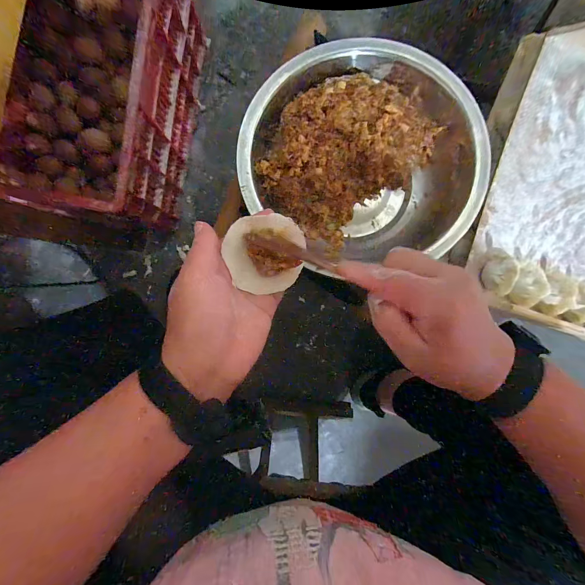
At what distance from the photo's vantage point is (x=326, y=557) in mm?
206

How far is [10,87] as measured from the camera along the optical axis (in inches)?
11.62

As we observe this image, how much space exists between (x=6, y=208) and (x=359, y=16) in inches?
34.25

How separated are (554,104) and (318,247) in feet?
1.11

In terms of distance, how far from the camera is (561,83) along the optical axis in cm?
35.8

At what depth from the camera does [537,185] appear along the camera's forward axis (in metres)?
0.37

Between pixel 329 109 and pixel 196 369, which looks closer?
pixel 196 369

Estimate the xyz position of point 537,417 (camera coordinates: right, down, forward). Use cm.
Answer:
(26.3, 13.5, 31.0)

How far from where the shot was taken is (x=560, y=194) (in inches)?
14.55

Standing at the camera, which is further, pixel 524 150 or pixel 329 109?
pixel 524 150

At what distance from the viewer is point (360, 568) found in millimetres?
200

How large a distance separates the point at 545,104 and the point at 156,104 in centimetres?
55.7

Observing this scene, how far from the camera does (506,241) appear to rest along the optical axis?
36.9cm

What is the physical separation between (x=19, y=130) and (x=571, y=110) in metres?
0.65

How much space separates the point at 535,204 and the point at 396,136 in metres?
0.20

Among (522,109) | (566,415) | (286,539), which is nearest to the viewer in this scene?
(286,539)

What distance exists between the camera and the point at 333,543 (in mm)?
215

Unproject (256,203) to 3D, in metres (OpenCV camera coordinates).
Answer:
(-0.040, -0.099, 0.320)

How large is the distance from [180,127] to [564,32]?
614 mm

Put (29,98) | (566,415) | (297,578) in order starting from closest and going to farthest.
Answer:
(297,578) < (566,415) < (29,98)

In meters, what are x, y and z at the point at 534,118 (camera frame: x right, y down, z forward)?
(0.296, -0.213, 0.352)

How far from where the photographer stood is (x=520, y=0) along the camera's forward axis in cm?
58.6
